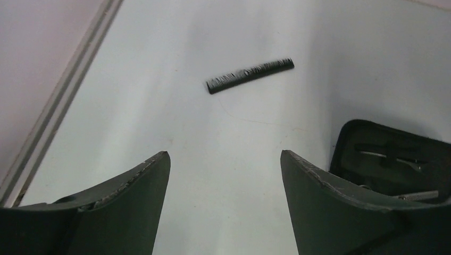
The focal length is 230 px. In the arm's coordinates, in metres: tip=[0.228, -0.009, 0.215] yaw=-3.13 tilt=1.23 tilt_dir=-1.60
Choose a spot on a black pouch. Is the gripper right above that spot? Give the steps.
Black pouch: at (393, 161)
Spot straight below the gripper: (212, 188)
Gap right in the picture ≈ 0.307 m
Gap up in the picture ≈ 0.043 m
Picture right, in the arm's axes = (cos(yaw), sin(yaw)) = (cos(-3.13), sin(-3.13)) = (-1.000, -0.012)
Picture up, in the arm's axes = (-sin(yaw), cos(yaw)) = (0.012, -1.000)
Move = gap right · picture right + gap up · picture up = 0.307 · (-1.000, -0.012) + 0.043 · (0.012, -1.000) = (-0.306, -0.047) m
Target = tip + move = (0.228, -0.009) + (-0.306, -0.047) = (-0.078, -0.056) m
Length of the move = √((-0.306)² + (-0.047)²) = 0.310 m
Lined up (within 0.02 m)? 0.310 ≥ 0.02, so no
